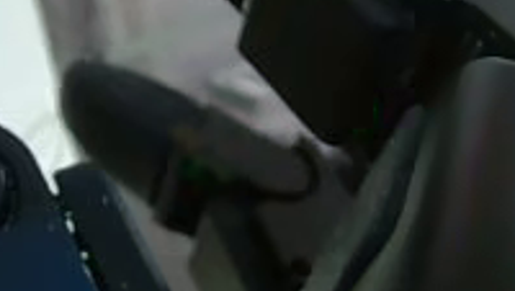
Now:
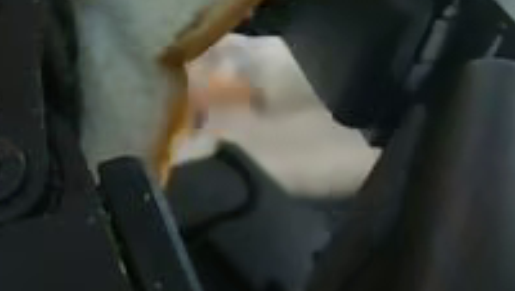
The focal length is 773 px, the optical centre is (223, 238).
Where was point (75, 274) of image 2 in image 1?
moved
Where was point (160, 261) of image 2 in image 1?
on the gripper
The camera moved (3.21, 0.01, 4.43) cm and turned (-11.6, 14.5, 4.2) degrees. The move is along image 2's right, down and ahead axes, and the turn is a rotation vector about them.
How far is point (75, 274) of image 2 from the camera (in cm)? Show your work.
In image 1: it moved, so can't triangulate
Estimated depth ≈ 7.6 cm
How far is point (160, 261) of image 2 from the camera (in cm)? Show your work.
In image 1: it moves with the camera, so can't triangulate
Estimated depth ≈ 8.0 cm
